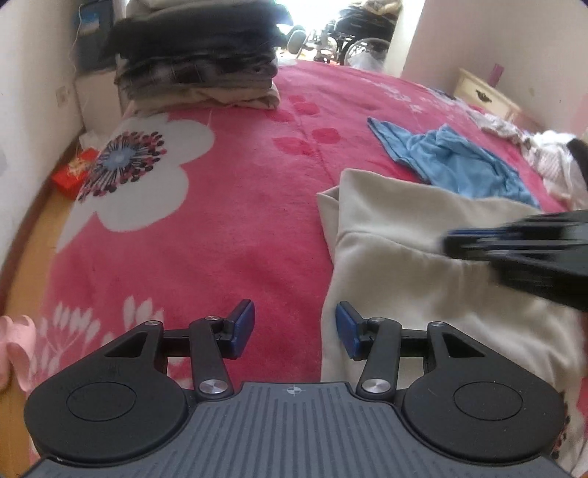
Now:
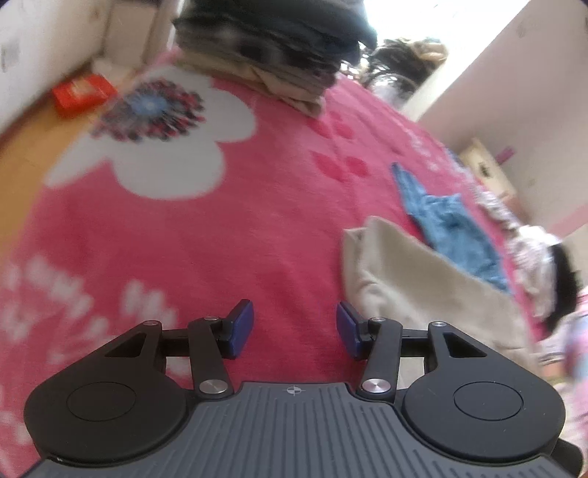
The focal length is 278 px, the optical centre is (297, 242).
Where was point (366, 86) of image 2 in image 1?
[342, 62]
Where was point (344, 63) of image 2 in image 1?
[277, 49]
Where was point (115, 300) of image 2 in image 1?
[116, 316]
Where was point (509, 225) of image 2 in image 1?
[521, 139]
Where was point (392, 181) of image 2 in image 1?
[371, 136]
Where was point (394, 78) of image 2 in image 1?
[364, 43]
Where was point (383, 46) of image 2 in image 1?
[340, 17]
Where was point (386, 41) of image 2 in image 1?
[341, 12]
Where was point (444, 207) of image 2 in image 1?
[434, 141]
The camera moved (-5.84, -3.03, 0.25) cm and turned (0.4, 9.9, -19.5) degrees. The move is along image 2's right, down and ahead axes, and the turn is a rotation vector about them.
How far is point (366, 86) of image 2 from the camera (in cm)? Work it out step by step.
Match in image 1: (342, 62)
Lens distortion: too large to triangulate
Depth ~ 188.0 cm
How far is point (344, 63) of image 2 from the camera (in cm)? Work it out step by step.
Match in image 1: (277, 49)
Lens distortion: too large to triangulate
Depth ~ 32.0 cm
